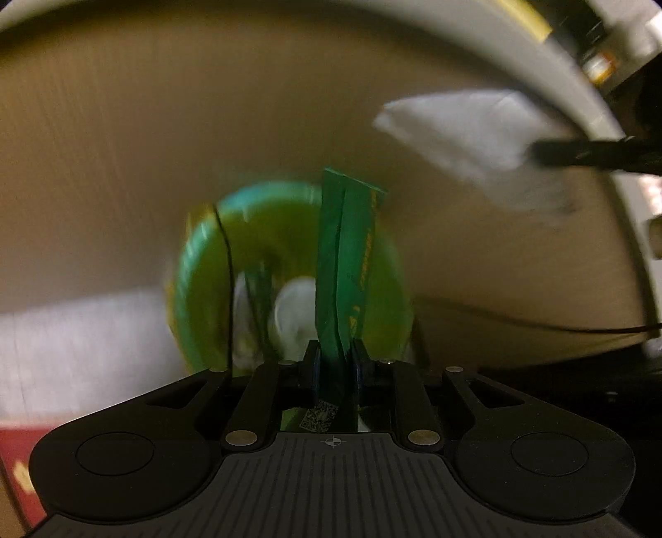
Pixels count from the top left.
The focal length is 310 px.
Would you say the spot at (312, 43) is behind the spot at (421, 387), depth-wise, from the camera's view? Reply YES or NO.
YES
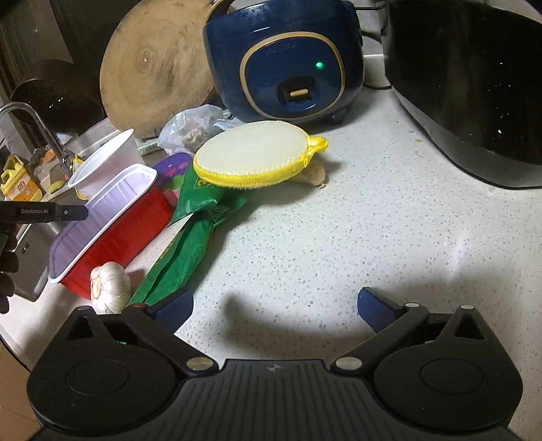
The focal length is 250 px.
Would you say the spot at (158, 406) is behind the spot at (184, 196), depth-wise, from the camera's view? Reply YES or NO.
NO
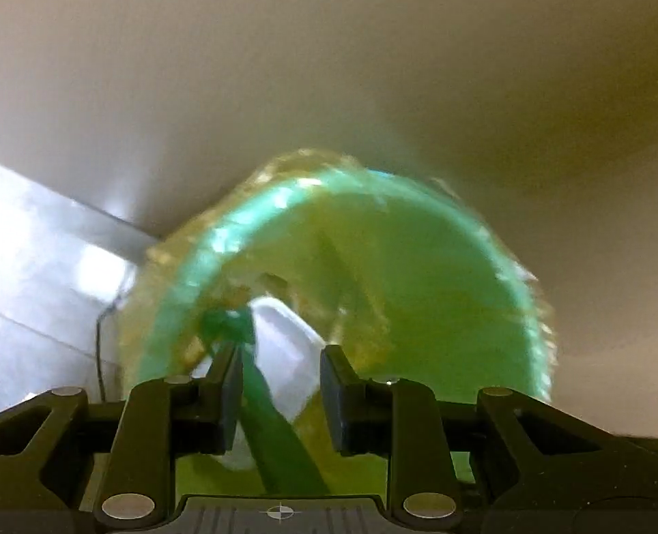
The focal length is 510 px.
Would you say the spot at (641, 189) is behind the spot at (44, 282), depth-wise, from the camera's view? Reply YES or NO.
NO
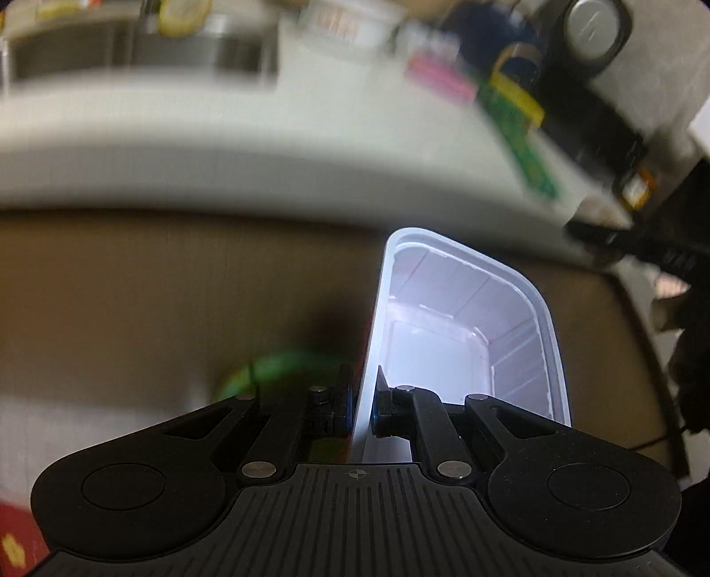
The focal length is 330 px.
Would you say the spot at (278, 19) is behind the spot at (562, 432), depth-wise, from the camera's view? Reply YES or NO.
YES
